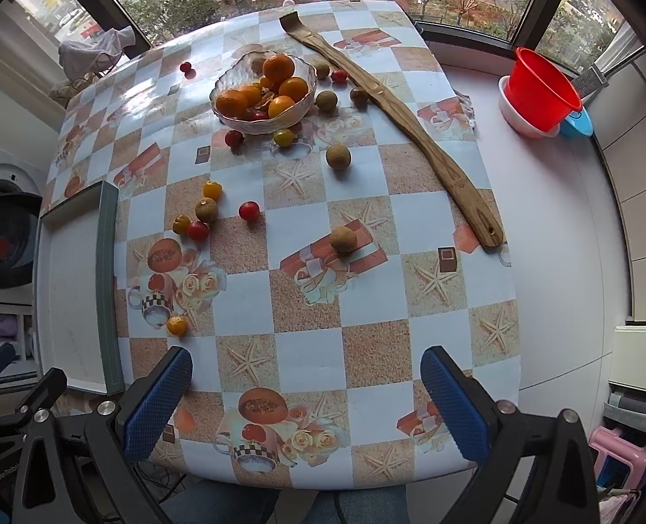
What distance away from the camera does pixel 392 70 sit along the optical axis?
298 millimetres

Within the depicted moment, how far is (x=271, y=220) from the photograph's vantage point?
27.7 centimetres

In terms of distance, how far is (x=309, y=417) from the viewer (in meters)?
0.238

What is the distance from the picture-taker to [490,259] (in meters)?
0.249

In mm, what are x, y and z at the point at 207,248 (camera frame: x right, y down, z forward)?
(-126, -16, 277)

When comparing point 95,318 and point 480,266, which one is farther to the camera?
point 95,318

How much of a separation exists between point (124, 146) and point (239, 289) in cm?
31.6

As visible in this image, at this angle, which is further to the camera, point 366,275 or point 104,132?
point 104,132

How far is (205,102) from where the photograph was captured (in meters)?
0.314

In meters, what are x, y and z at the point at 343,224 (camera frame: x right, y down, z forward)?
(0.021, -0.037, 0.270)

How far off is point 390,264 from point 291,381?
0.150 metres

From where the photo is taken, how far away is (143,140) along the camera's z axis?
314 mm

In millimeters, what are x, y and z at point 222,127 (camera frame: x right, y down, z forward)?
(-127, -175, 303)

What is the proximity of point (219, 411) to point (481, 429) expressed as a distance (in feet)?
0.880

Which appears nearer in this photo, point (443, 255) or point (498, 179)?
point (443, 255)

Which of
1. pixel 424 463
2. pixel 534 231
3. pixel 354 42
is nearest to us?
pixel 424 463

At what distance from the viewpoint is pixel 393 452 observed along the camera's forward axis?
0.219 meters

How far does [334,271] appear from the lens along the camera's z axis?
263 mm

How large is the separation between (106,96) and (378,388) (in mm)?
699

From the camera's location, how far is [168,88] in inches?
12.99

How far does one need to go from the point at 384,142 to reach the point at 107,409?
0.321m

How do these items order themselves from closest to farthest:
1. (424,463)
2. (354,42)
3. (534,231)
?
(424,463)
(354,42)
(534,231)

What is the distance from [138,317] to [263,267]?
0.176m
